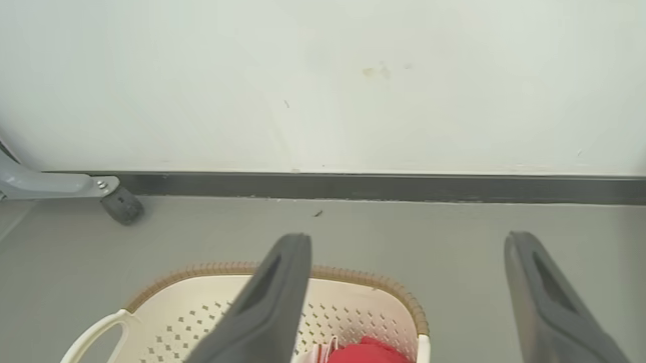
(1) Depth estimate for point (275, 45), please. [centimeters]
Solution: About 59.9 cm
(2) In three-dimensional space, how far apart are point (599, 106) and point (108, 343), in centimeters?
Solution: About 66.3 cm
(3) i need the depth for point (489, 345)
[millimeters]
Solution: About 491 mm
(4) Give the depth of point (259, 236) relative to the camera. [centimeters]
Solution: About 72.4 cm
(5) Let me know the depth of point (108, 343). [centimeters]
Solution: About 66.3 cm
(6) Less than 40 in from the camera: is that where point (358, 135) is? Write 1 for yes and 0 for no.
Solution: 1
